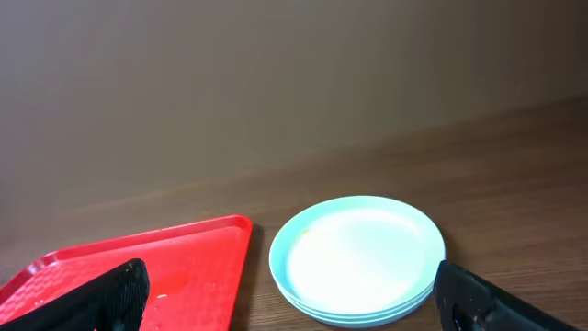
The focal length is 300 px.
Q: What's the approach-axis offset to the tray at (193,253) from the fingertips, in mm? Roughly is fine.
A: 262
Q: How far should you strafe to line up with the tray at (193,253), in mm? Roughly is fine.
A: left: 142
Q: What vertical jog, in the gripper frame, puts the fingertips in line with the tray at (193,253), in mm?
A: down: 222
